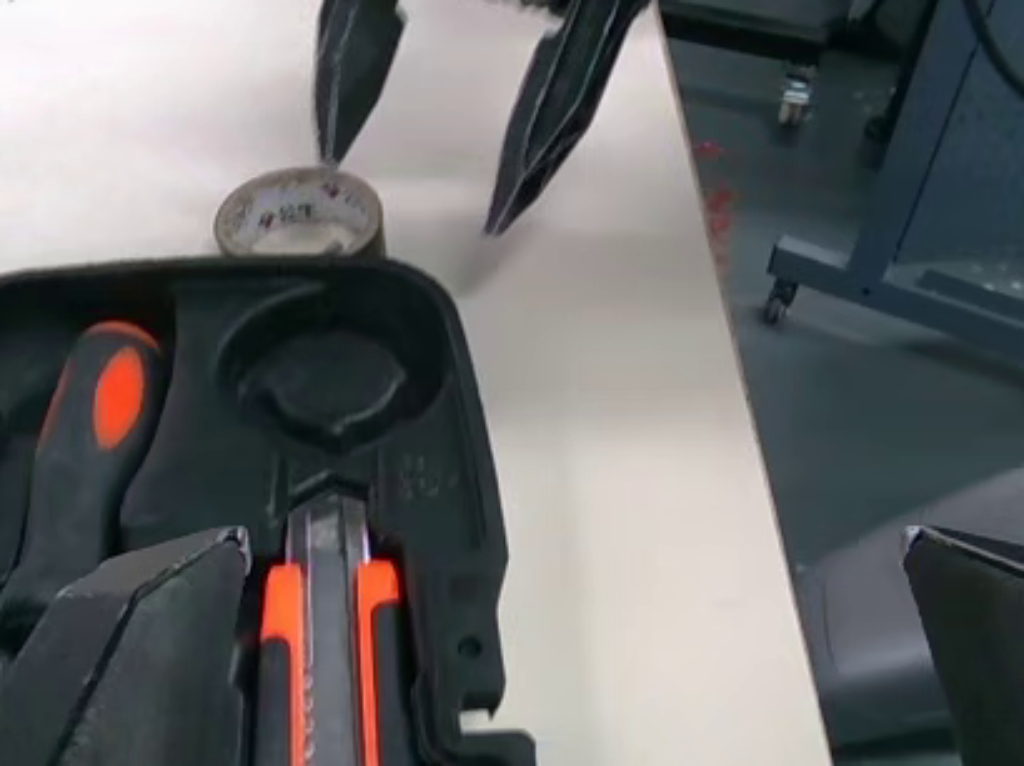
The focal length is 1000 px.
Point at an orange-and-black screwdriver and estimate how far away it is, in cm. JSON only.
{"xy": [101, 421], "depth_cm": 22.9}
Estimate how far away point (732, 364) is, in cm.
27.7
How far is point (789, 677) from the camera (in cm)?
21.8
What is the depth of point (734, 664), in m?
0.220
